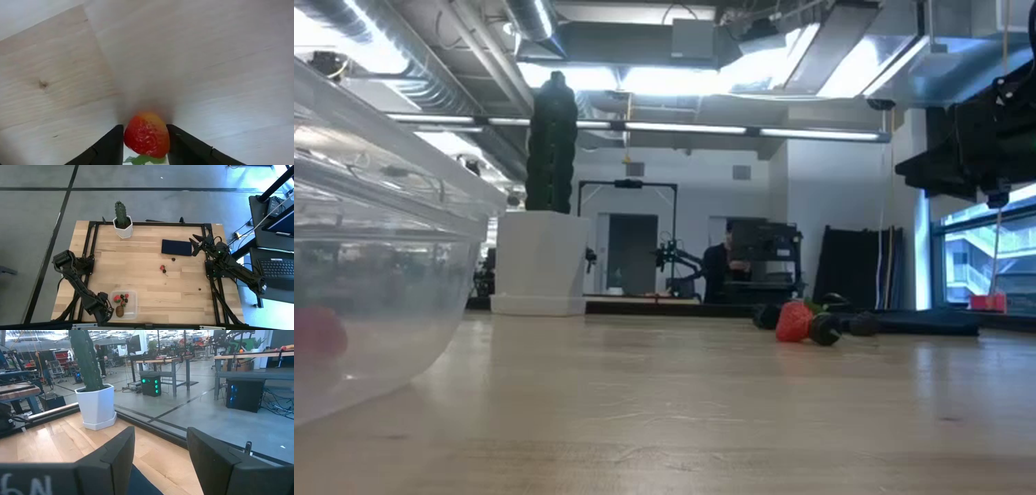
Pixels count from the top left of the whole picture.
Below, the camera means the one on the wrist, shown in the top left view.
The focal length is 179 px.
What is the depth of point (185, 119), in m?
0.104
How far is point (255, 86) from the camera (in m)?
0.091
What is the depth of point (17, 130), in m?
0.120
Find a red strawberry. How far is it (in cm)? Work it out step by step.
Pixel: (147, 134)
Edge pixels: (125, 129), (169, 138)
Size in pixels = √((169 − 125)² + (138 − 129)²) = 45 px
Actual size ≈ 2.4 cm
Depth = focal length × actual size / size in pixels = 179 × 2.4 / 45 = 9.5 cm
